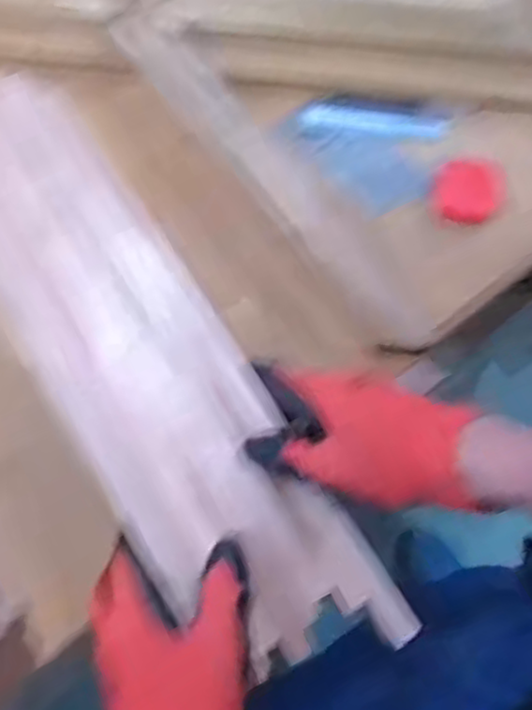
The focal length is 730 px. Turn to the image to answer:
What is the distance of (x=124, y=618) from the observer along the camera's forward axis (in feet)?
1.382

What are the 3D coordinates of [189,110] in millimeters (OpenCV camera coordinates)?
(-60, -191, 561)

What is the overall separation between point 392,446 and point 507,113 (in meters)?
0.328

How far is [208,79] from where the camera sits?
0.561 metres

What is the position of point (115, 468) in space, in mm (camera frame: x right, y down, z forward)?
(-96, 72, 468)

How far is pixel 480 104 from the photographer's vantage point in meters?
0.591

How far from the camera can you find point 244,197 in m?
0.538

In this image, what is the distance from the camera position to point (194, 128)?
1.821 feet

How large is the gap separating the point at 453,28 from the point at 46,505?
482mm

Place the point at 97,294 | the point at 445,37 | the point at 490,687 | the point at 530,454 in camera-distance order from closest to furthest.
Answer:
the point at 530,454 → the point at 490,687 → the point at 97,294 → the point at 445,37

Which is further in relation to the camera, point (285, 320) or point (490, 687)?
point (285, 320)

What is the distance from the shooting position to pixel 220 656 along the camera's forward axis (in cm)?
40.4

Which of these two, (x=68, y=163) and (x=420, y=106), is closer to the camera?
(x=68, y=163)

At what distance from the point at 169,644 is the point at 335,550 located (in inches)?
4.44

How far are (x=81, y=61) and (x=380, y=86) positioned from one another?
0.248 meters

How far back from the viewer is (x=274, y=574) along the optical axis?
1.472 feet

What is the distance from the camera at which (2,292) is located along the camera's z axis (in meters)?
0.494

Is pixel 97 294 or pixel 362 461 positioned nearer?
pixel 362 461

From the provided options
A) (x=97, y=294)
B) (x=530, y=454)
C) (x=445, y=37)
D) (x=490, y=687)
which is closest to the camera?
(x=530, y=454)

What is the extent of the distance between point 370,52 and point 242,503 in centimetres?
38.2

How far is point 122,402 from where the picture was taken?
1.570 ft

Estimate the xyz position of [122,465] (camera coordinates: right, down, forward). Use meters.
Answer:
(-0.092, 0.070, 0.468)

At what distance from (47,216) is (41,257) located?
3.2cm
